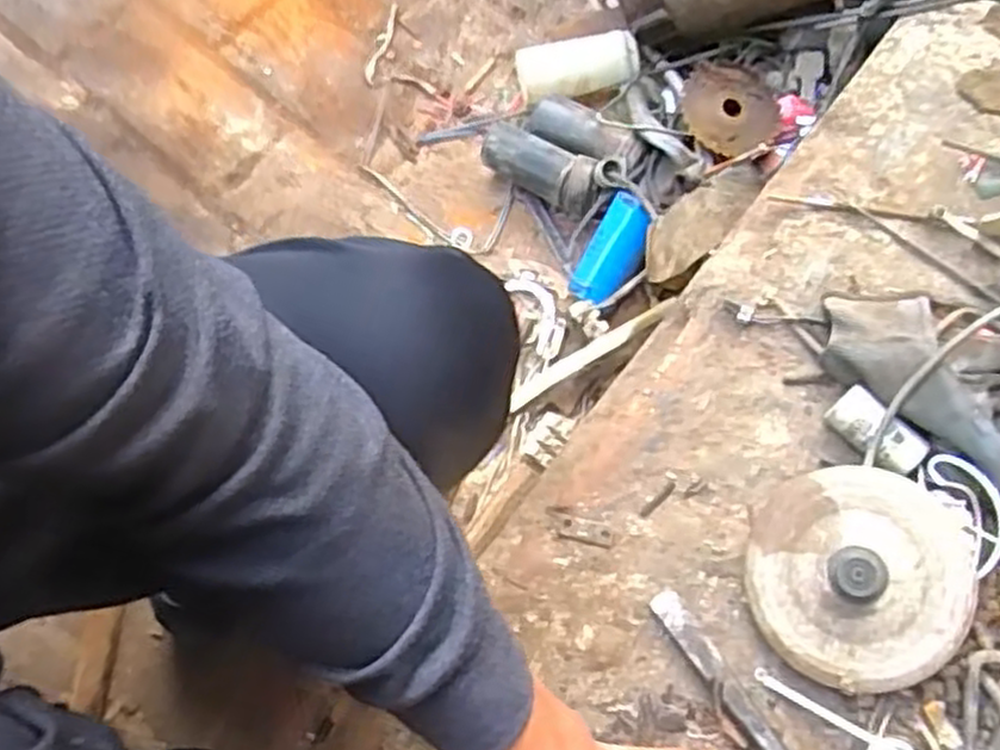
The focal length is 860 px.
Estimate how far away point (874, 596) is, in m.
0.555
